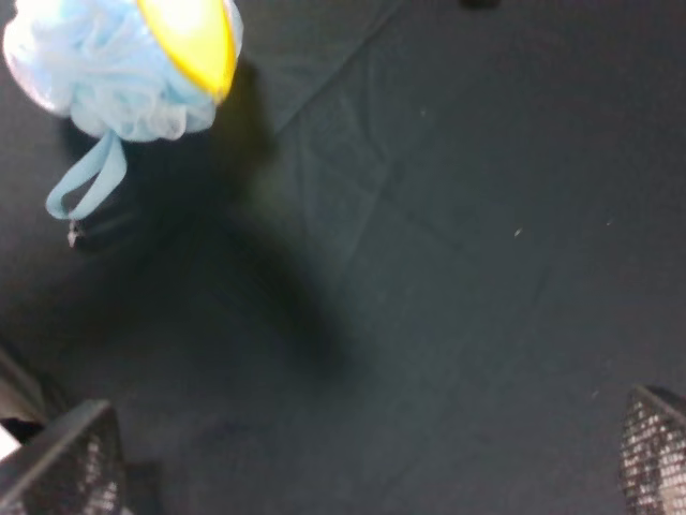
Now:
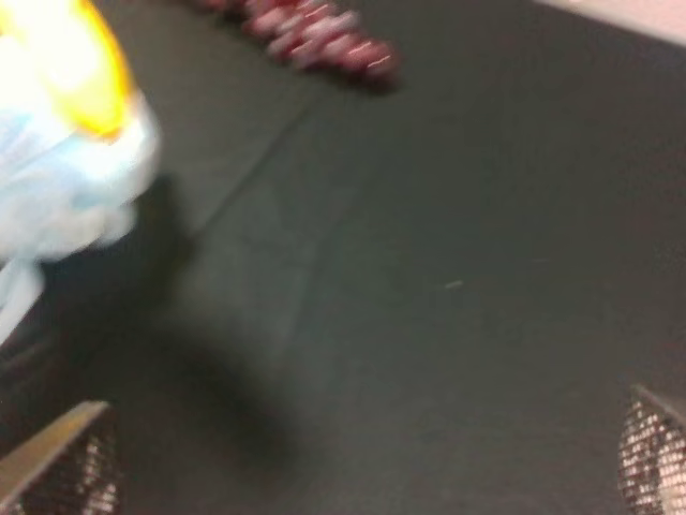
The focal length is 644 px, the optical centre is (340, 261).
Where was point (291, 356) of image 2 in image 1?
[346, 277]
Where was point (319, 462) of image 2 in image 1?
[357, 379]
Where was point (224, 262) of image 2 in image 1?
[297, 170]
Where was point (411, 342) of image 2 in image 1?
[460, 284]
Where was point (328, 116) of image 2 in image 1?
[424, 23]
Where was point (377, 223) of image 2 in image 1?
[452, 155]
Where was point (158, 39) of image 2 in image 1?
out of view
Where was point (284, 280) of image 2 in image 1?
[351, 200]
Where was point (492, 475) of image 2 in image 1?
[508, 420]
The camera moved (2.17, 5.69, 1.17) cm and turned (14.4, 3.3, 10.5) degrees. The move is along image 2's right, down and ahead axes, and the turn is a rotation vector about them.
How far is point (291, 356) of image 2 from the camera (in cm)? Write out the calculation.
Same point in image 1: (346, 277)
Lens distortion: small
Corrected for the turn = (346, 277) rotated by (-14.4, -3.3, -10.5) degrees = (327, 445)
Shift in y = 445 - 356 = 89 px
Pixels from centre = 445 - 261 = 184 px
Depth = (focal length × move down - pixels from centre × move ahead) / shift = (644 × 5.69 - 184 × 1.17) / 89 = (3664.36 - 215.28) / 89 = 3449.08 / 89 = 38.8 cm
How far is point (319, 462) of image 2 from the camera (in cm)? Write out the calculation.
Same point in image 1: (357, 379)
Lens distortion: small
Corrected for the turn = (357, 379) rotated by (-14.4, -3.3, -10.5) degrees = (358, 555)
Shift in y = 555 - 462 = 93 px
Pixels from centre = 555 - 261 = 294 px
Depth = (focal length × move down - pixels from centre × move ahead) / shift = (644 × 5.69 - 294 × 1.17) / 93 = (3664.36 - 343.98) / 93 = 3320.38 / 93 = 35.7 cm
